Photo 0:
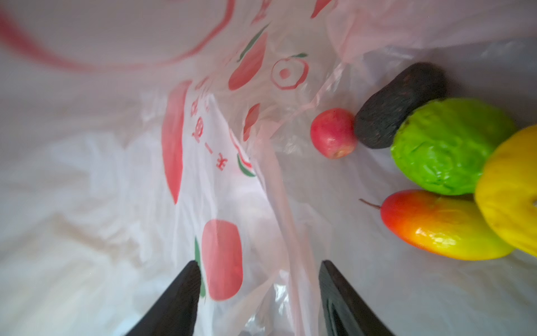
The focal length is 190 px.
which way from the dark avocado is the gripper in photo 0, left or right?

left

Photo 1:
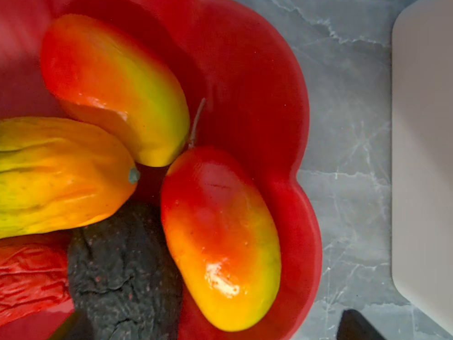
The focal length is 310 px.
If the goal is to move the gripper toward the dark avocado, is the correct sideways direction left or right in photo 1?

left

